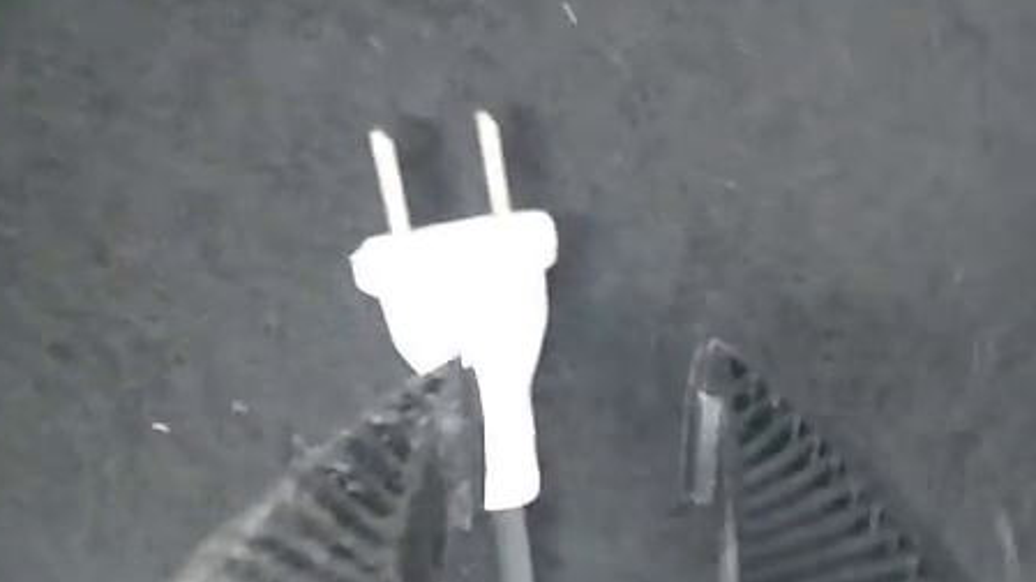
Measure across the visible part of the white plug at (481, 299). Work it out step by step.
Physical size ≈ 2.3 cm
Edge pixels: (398, 347), (554, 258)
Apparent size = √((554 - 398)² + (347 - 258)²) = 180 px
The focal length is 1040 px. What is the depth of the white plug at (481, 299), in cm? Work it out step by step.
Depth = focal length × physical size / apparent size = 1040 × 2.3 / 180 = 13.3 cm
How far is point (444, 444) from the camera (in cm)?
11.2
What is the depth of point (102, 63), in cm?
13.0
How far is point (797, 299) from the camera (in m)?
0.142
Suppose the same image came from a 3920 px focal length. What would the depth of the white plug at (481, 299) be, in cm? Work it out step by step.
Depth = focal length × physical size / apparent size = 3920 × 2.3 / 180 = 50.1 cm
